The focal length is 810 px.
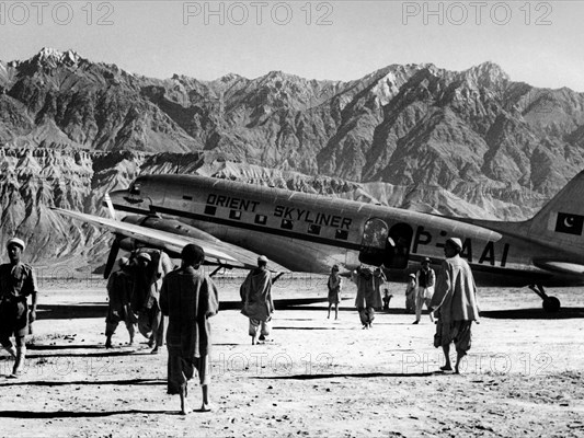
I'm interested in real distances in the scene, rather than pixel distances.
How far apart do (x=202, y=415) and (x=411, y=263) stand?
57.9ft

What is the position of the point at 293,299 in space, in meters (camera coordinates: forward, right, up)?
(36.38, 0.05, -3.61)

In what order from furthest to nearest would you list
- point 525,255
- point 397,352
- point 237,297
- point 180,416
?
1. point 237,297
2. point 525,255
3. point 397,352
4. point 180,416

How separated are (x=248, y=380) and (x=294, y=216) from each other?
16.8 meters

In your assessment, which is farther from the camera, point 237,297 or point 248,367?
point 237,297

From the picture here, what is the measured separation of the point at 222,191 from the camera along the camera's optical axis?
1276 inches

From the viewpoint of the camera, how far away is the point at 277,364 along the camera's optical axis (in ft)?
51.9

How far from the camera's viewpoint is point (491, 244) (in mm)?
26967

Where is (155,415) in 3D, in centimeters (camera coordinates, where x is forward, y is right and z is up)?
(1136, -191, -275)

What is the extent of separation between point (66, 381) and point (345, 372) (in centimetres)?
493

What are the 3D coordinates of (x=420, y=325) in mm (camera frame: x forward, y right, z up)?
(23164, 3654, -3045)

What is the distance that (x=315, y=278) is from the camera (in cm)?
6588

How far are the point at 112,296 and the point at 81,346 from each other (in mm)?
1705

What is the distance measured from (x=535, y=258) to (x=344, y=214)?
6984 mm

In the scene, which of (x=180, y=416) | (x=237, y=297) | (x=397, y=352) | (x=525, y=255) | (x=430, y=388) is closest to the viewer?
(x=180, y=416)

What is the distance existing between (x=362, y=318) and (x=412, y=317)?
5025mm

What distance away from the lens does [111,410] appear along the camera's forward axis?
1168cm

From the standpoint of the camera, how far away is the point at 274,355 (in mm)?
16890

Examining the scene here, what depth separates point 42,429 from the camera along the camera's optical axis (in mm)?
10642

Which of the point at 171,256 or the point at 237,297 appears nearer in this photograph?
the point at 171,256

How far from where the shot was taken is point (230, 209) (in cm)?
3198

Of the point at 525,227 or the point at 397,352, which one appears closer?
the point at 397,352

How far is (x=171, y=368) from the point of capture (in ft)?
37.5
